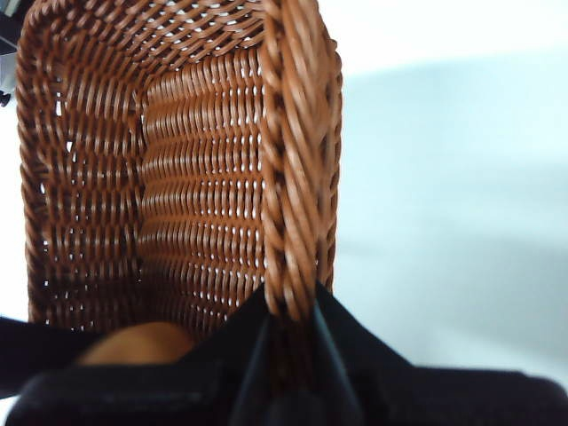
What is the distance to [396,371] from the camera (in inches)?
2.44

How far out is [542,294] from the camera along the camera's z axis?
0.244 meters

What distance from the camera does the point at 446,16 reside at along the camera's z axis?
1.103 ft

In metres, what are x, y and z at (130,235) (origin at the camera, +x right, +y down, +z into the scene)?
(-0.097, 0.014, 0.242)

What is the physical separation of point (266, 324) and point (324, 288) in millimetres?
25

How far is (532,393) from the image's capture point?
5.5 cm

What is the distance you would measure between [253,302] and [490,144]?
243mm

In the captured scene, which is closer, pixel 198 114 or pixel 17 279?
pixel 198 114

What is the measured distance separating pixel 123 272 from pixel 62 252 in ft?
0.117

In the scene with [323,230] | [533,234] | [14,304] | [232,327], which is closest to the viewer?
[232,327]

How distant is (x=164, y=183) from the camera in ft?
0.760

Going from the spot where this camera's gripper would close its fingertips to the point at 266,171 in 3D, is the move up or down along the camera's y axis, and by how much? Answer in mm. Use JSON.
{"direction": "up", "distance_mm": 40}

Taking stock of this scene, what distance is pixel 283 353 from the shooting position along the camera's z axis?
0.358ft

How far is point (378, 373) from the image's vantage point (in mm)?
65

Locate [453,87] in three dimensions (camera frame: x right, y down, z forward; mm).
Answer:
(126, -97, 313)

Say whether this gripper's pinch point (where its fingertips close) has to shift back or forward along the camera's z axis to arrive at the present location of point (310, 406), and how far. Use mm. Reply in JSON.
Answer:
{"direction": "back", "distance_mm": 44}

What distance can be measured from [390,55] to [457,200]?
5.86 inches

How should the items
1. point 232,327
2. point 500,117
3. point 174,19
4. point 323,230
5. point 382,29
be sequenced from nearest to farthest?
point 232,327
point 323,230
point 174,19
point 500,117
point 382,29

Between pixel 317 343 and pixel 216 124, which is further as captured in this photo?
pixel 216 124

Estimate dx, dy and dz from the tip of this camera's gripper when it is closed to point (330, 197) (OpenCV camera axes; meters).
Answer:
(0.012, -0.034, 0.012)

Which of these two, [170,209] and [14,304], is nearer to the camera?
[170,209]

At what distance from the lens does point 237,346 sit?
0.087 metres

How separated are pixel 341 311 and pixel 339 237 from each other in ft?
0.709

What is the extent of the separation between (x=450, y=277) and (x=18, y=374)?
248 millimetres

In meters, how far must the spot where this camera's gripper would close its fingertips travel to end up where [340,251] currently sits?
0.197

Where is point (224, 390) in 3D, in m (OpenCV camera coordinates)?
(-0.011, 0.029, 0.066)

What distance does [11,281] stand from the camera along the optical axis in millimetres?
565
